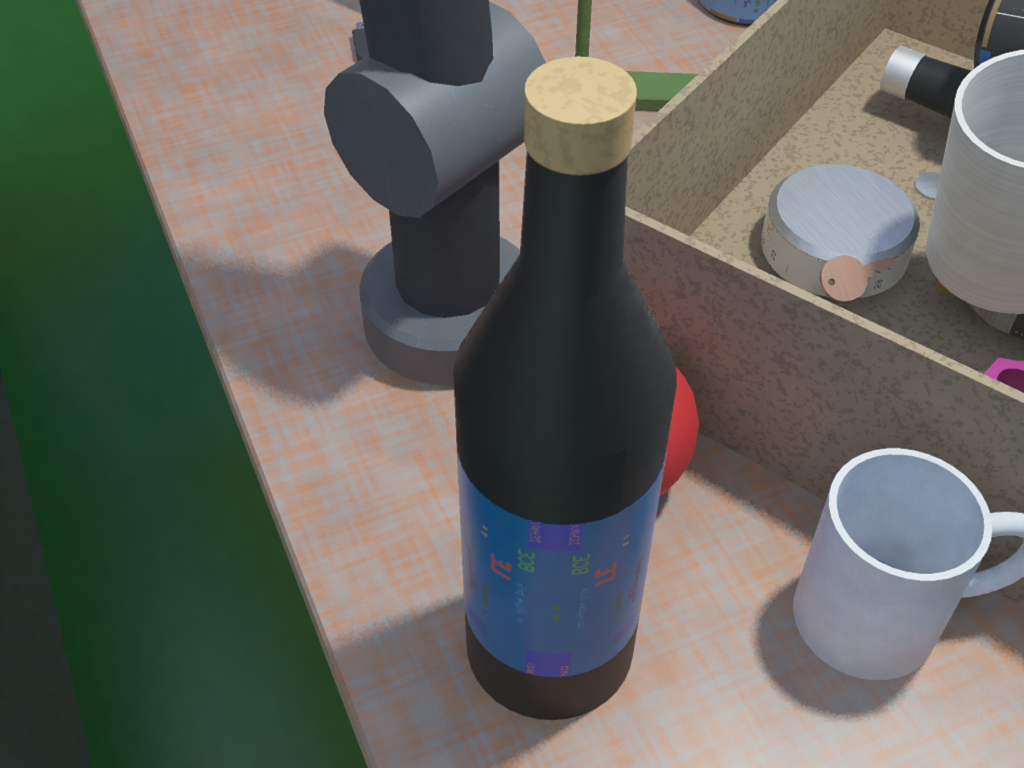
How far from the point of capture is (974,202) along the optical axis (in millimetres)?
594

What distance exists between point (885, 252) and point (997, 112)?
0.091 m

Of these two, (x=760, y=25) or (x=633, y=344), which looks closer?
(x=633, y=344)

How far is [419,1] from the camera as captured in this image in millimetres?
506

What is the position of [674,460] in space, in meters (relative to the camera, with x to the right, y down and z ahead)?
(0.075, 0.035, 0.564)

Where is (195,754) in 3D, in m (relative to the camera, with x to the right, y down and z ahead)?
(-0.354, 0.414, 1.370)

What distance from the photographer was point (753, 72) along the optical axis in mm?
692

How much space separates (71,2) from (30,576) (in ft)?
4.581

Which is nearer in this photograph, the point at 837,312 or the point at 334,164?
the point at 837,312

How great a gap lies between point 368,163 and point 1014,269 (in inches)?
12.71

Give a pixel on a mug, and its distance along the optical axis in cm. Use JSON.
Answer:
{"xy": [903, 533], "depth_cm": 56.0}

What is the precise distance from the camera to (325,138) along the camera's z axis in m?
0.794

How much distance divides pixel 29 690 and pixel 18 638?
0.190 feet

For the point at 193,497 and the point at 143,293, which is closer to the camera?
the point at 193,497

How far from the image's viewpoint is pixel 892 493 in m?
0.544

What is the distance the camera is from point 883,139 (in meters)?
0.791

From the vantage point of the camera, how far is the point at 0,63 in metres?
2.223

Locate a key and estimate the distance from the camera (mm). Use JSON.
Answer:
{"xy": [850, 276], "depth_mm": 666}

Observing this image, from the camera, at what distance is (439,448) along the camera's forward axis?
62.9 centimetres
